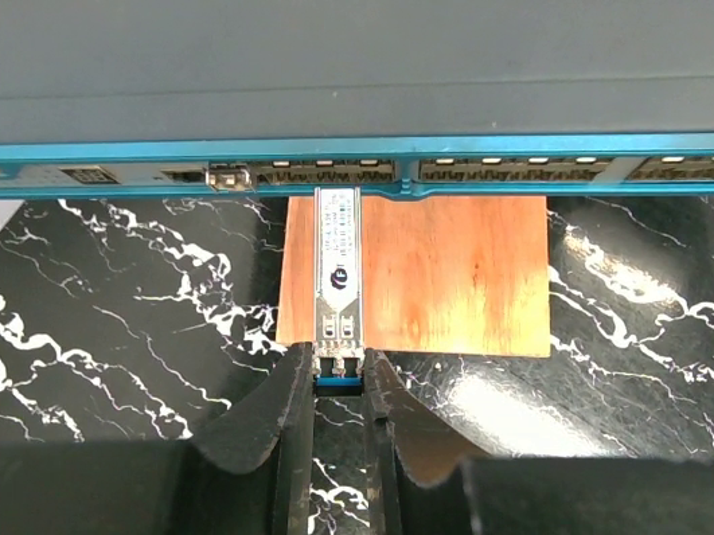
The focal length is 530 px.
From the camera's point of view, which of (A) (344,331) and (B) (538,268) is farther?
(B) (538,268)

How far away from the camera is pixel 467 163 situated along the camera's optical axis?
0.165 m

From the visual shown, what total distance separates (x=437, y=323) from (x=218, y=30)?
12.12 inches

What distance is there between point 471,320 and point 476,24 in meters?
0.297

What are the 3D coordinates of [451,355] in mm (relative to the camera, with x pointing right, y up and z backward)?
(77, -73, -430)

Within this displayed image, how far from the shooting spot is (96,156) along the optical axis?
15.8 cm

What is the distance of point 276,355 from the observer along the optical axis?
442 millimetres

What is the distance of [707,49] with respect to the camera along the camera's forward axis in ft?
0.488

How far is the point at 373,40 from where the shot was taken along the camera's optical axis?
0.518 ft

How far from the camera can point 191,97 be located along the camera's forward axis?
159mm

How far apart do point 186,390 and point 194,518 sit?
1.390ft

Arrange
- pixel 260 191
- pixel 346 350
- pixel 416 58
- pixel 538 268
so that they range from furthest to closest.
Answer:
1. pixel 538 268
2. pixel 260 191
3. pixel 416 58
4. pixel 346 350

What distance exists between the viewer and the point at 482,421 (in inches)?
16.34

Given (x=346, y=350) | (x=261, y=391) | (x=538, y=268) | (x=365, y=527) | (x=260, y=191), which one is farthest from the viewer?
(x=538, y=268)

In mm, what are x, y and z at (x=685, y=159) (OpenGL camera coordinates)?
(99, 33, -160)

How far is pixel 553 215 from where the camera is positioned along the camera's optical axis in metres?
0.457

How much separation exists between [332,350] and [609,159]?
0.102 meters

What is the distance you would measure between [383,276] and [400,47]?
293 mm

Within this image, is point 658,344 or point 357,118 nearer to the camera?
point 357,118

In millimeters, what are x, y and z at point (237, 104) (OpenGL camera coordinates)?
(-36, 48, -157)

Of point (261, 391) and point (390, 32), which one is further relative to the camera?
point (390, 32)

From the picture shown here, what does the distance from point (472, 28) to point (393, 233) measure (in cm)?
29.7

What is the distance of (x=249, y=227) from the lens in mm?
475
